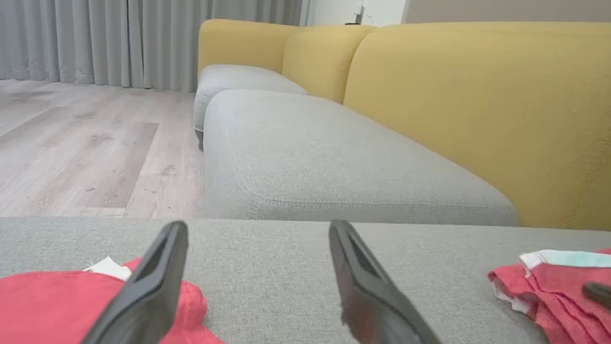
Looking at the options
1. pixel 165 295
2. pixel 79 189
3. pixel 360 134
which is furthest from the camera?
pixel 79 189

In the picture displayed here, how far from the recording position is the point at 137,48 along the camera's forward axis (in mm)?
3246

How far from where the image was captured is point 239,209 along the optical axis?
1.920 ft

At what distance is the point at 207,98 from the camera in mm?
1687

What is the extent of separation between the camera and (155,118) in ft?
7.561

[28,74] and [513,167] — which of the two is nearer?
[513,167]

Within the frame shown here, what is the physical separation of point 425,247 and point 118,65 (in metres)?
3.588

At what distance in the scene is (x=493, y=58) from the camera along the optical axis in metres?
0.893

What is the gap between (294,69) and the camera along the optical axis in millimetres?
2428

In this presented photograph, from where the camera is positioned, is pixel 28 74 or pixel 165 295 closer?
pixel 165 295

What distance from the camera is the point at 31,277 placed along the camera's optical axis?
0.166 metres

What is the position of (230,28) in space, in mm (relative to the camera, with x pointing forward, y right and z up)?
(2778, -578, 1099)

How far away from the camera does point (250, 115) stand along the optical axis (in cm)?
99.8

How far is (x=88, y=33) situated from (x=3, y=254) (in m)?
3.527

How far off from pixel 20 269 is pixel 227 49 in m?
2.778

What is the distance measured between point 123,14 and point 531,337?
370.7cm

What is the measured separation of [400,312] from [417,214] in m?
0.590

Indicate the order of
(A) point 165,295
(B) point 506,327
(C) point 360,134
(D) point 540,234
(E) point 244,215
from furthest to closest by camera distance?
(C) point 360,134, (E) point 244,215, (D) point 540,234, (B) point 506,327, (A) point 165,295

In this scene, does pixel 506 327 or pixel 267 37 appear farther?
pixel 267 37

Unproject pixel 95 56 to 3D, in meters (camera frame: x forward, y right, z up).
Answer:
(3.156, -1.930, 1.078)

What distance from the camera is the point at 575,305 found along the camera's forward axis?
0.872 feet

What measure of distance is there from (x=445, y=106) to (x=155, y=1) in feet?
10.071

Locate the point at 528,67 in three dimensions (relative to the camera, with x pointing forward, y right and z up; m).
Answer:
(0.802, 0.452, 0.212)
